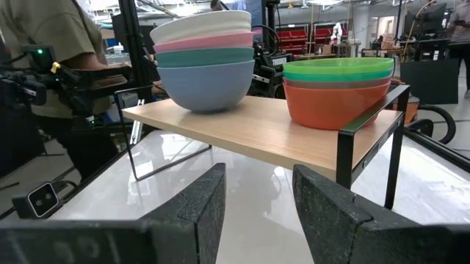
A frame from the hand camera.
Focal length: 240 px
| deeper object, the blue bowl seen at <206, 89> vs the red bowl seen at <324, 109> | the blue bowl |
| the blue bowl seen at <206, 89> max extent | 13.2 centimeters |
| the pink bowl seen at <239, 39> z-depth | 33.6 centimeters |
| lens-to-teal bowl seen at <201, 57> distance | 32.7 centimeters |
